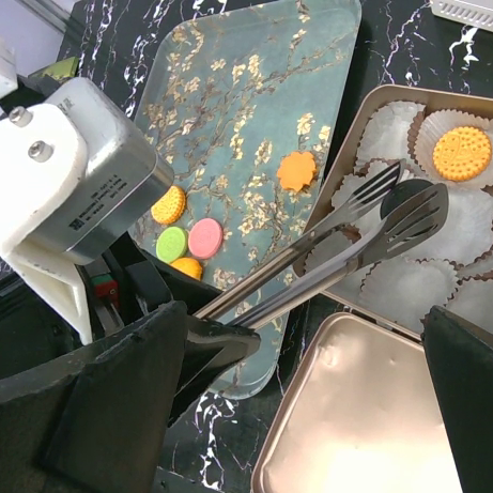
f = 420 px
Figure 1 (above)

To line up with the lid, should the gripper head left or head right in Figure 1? right
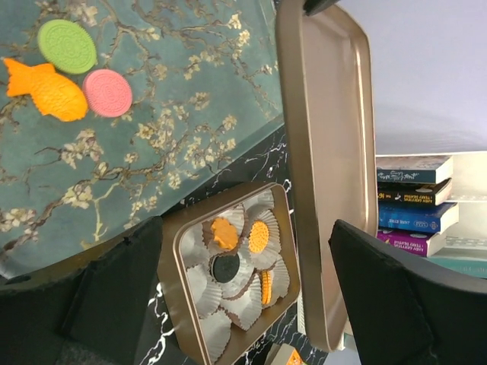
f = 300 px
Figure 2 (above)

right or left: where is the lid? right
